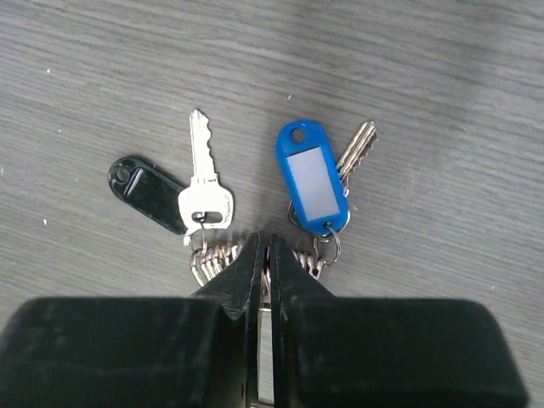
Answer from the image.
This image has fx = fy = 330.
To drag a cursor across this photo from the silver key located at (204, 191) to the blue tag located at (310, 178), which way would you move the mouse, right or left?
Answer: right
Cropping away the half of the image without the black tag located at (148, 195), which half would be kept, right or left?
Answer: left
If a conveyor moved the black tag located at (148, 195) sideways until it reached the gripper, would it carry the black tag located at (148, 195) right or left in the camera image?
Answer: right
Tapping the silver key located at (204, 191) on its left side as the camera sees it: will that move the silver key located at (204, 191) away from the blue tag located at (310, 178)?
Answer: no
